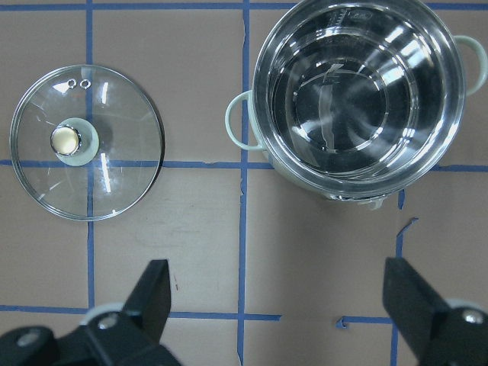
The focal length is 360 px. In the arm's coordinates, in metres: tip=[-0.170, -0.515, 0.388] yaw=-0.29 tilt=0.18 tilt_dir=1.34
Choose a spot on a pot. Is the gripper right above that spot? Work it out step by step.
Pot: pixel (356, 97)
Where the gripper would land: (267, 199)
Error right in the picture ≈ 0.124 m
Error up in the picture ≈ 0.143 m
Picture right, in the arm's axes = (cos(yaw), sin(yaw)) = (cos(-0.29), sin(-0.29)) = (0.958, -0.286)
Picture up, in the arm's axes = (-sin(yaw), cos(yaw)) = (0.286, 0.958)
Move = error right · picture right + error up · picture up = 0.124 · (0.958, -0.286) + 0.143 · (0.286, 0.958) = (0.160, 0.102) m
Goal = tip + move = (-0.170, -0.515) + (0.160, 0.102) = (-0.010, -0.413) m
Distance to move = √(0.160² + 0.102²) = 0.190 m
Lined up (within 0.02 m)? 0.190 ≥ 0.02, so no
